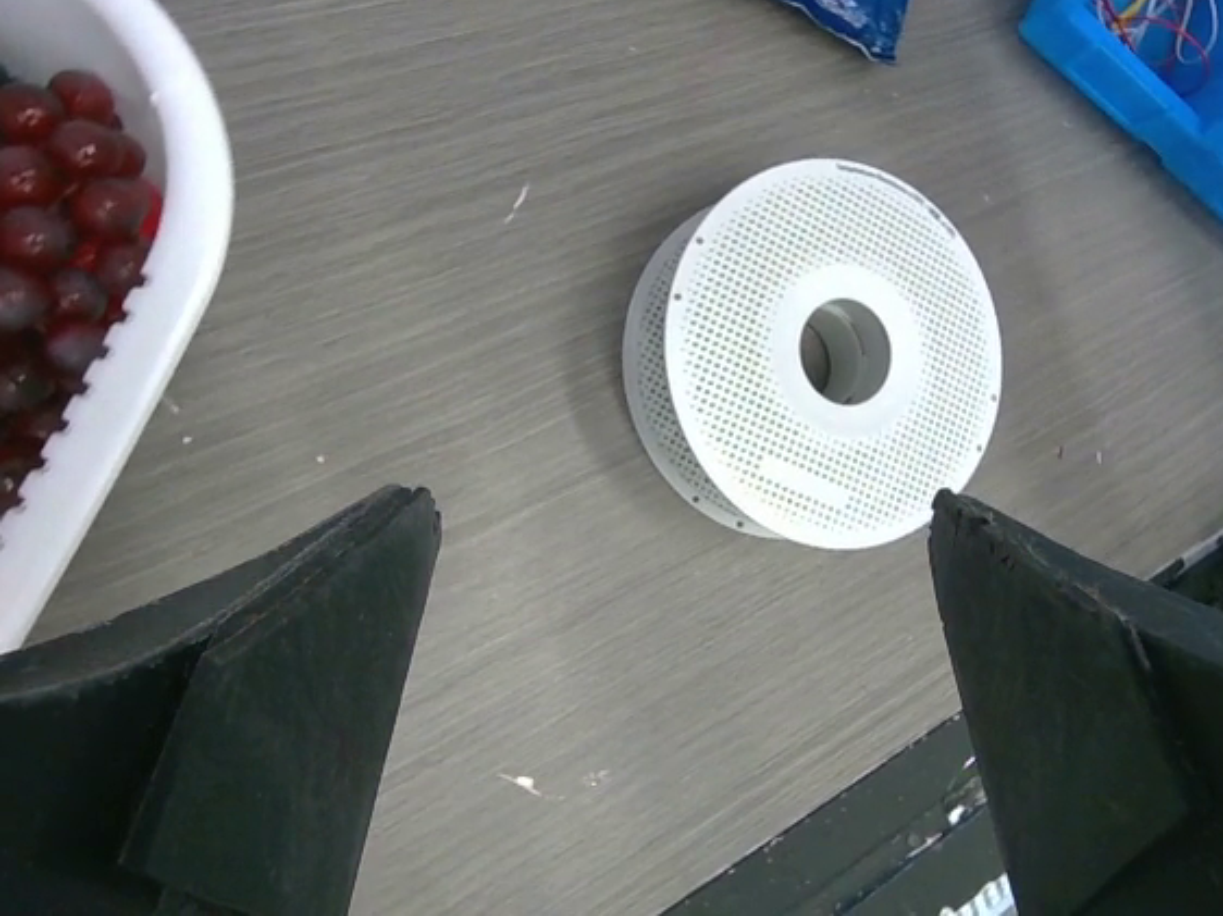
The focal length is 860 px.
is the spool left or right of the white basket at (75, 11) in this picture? right
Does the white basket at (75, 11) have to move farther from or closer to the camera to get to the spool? farther
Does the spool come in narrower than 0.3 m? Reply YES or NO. YES
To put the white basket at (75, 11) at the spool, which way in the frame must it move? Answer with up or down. down
